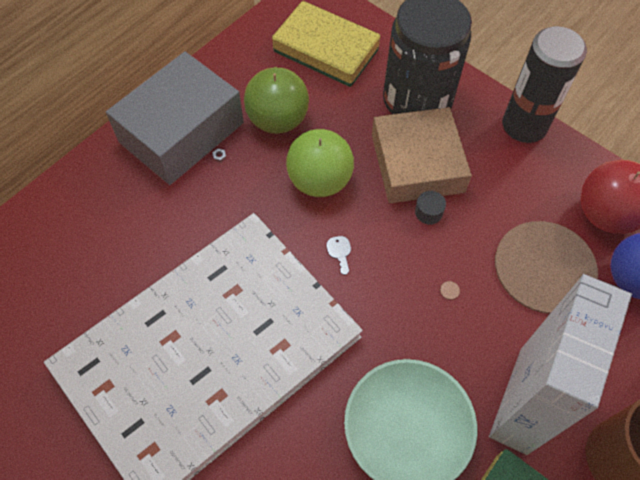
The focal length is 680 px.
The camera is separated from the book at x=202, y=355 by 64.1 centimetres.
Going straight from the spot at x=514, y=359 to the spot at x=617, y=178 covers 20.7 centimetres.
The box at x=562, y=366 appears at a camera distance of 47.8 centimetres.
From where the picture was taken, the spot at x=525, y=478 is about 58.3 centimetres away.
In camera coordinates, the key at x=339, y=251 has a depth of 71.2 centimetres.
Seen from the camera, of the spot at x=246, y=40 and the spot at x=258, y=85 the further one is the spot at x=246, y=40.
